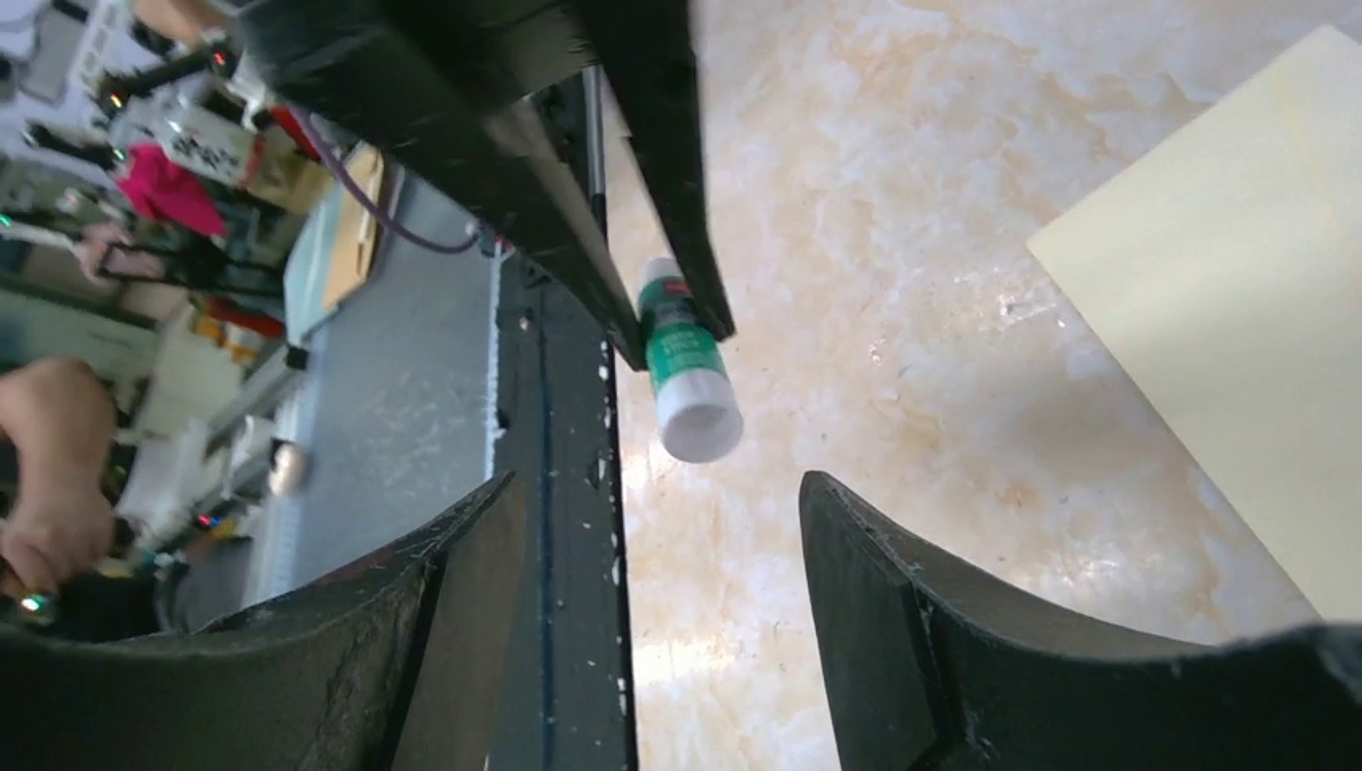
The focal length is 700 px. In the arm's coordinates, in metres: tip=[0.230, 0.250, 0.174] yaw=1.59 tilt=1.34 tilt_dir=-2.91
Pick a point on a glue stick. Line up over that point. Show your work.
Glue stick: at (693, 389)
Spot straight below the gripper: (950, 568)
Gap right in the picture ~ 0.004 m
Gap up in the picture ~ 0.023 m
Picture right, in the arm's axes = (cos(yaw), sin(yaw)) = (cos(1.59), sin(1.59)) = (-0.019, 1.000)
Picture up, in the arm's axes = (-sin(yaw), cos(yaw)) = (-1.000, -0.019)
Move = gap right * picture right + gap up * picture up = 0.004 * (-0.019, 1.000) + 0.023 * (-1.000, -0.019) = (-0.023, 0.004) m
Goal = tip + move = (0.230, 0.250) + (-0.023, 0.004) = (0.207, 0.254) m
Distance to move = sqrt((-0.023)**2 + 0.004**2) = 0.023 m
Already lined up (within 0.02 m)? 0.023 >= 0.02, so no
